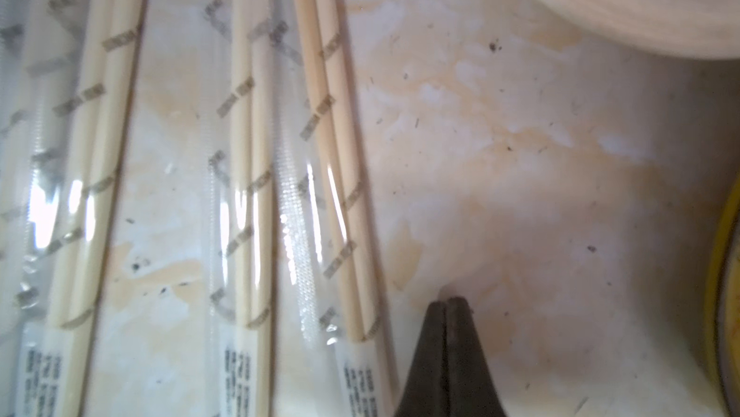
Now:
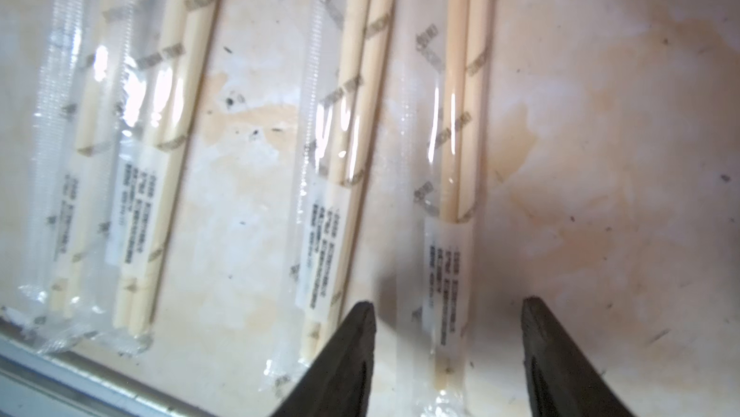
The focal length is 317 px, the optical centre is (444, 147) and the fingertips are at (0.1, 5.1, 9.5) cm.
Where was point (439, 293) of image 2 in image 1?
[360, 414]
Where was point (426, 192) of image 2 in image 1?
[331, 317]
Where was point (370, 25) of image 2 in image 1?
[253, 183]
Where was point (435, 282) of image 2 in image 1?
[355, 403]
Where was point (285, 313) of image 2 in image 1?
out of view
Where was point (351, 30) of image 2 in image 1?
[236, 190]
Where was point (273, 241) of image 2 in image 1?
[192, 393]
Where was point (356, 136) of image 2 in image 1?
[255, 280]
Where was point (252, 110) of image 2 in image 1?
[158, 271]
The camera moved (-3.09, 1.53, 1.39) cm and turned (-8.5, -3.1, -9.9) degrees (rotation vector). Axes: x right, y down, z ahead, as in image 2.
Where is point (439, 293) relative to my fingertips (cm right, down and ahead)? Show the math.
In image 1: (360, 414)
Lens distortion: small
Corrected for the turn = (360, 414) rotated by (8.5, 3.1, 9.9) degrees = (350, 325)
Disparity in x = 350 − 439 = -89 px
Pixels from centre = 350 − 444 = -94 px
Depth = (focal length × move right − pixels from centre × move ahead) / disparity = (317 × (-3.09) − (-94) × 1.39) / (-89) = (-979.53 − (-130.66)) / (-89) = -848.87 / (-89) = 9.5 cm
Right of the camera ≈ -0.2 cm
Down from the camera ≈ 4.1 cm
Offset = (right, down, depth) − fingertips = (-0.2, 4.1, 9.5) − (0.1, 5.1, 9.5) = (-0.3, -1.0, 0.0) cm
Between the fingers? yes
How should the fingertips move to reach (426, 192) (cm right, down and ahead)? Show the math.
In image 1: (331, 317)
Lens distortion: small
Corrected for the turn = (331, 317) rotated by (8.5, 3.1, 9.9) degrees = (335, 240)
Disparity in x = 335 − 426 = -91 px
Pixels from centre = 335 − 444 = -109 px
Depth = (focal length × move right − pixels from centre × move ahead) / disparity = (317 × (-3.09) − (-109) × 1.39) / (-91) = (-979.53 − (-151.51)) / (-91) = -828.02 / (-91) = 9.1 cm
Right of the camera = (x − centre x) × depth / focal length = (426 − 444) × 9.1 / 317 = -0.5 cm
Down from the camera = (y − centre y) × depth / focal length = (192 − 147) × 9.1 / 317 = 1.3 cm
Offset = (right, down, depth) − fingertips = (-0.5, 1.3, 9.1) − (0.1, 5.1, 9.5) = (-0.6, -3.8, -0.4) cm
Between the fingers? no
